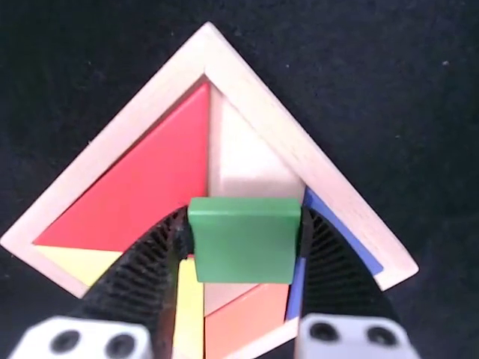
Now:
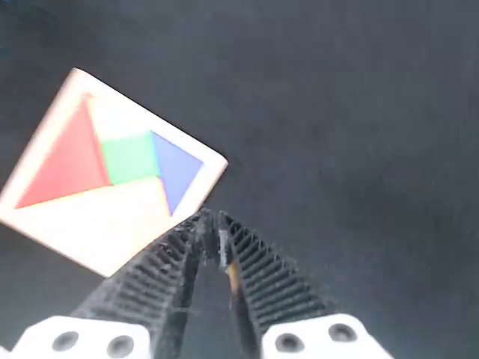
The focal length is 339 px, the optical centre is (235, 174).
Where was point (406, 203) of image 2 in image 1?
out of view
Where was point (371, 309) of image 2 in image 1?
out of view
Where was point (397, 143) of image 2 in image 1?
out of view
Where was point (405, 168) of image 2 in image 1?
out of view
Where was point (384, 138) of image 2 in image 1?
out of view
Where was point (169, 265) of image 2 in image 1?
on the gripper
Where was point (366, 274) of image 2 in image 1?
out of view
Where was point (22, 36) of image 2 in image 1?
out of view
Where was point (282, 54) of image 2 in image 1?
out of view
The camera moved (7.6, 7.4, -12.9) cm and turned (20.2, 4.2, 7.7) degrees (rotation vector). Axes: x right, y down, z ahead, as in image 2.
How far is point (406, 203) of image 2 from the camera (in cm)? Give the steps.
In image 1: out of view, so can't triangulate
Depth: about 27.8 cm
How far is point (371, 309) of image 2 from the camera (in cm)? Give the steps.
In image 1: out of view, so can't triangulate
Depth: about 28.4 cm
